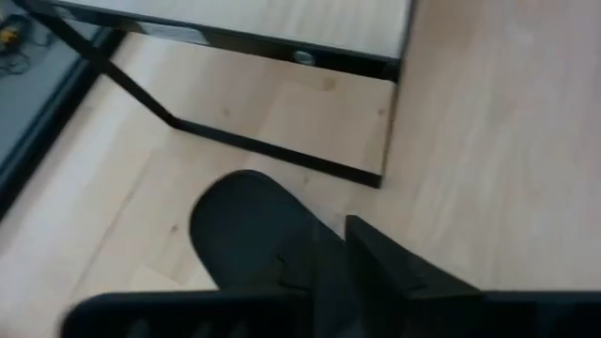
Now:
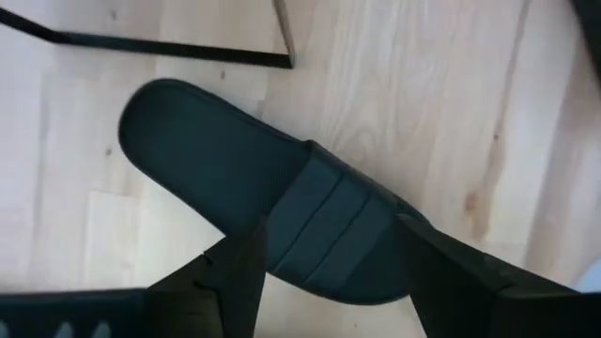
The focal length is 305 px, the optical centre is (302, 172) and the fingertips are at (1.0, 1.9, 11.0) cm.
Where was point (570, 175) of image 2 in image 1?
out of view
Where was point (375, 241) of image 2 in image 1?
out of view
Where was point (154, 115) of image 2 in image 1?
[230, 202]
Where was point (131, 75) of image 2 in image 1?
[222, 163]
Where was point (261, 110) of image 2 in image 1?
[337, 221]
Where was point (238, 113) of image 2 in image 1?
[309, 216]
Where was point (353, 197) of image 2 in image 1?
out of view
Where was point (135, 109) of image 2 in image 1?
[214, 191]
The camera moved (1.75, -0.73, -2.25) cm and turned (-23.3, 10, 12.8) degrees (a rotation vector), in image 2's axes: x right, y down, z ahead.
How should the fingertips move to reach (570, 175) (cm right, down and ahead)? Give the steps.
Match in image 1: out of view, so can't triangulate
Depth by eye ≈ 25.3 cm
Right of the camera ≈ 22.5 cm
Down from the camera ≈ 0.2 cm
Offset = (right, down, depth) - fingertips = (22.5, 0.2, 25.3) - (1.0, 1.9, 11.0) = (21.5, -1.7, 14.3) cm
Is that point where the fingertips would close? no
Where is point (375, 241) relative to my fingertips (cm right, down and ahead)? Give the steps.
Match in image 1: out of view, so can't triangulate
Depth by eye ≈ 22.4 cm
Right of the camera = (x - centre x) × depth / focal length = (375 - 302) × 22.4 / 305 = 5.4 cm
Down from the camera = (y - centre y) × depth / focal length = (241 - 172) × 22.4 / 305 = 5.1 cm
Offset = (right, down, depth) - fingertips = (5.4, 5.1, 22.4) - (1.0, 1.9, 11.0) = (4.4, 3.2, 11.4) cm
Is that point where the fingertips would close? no
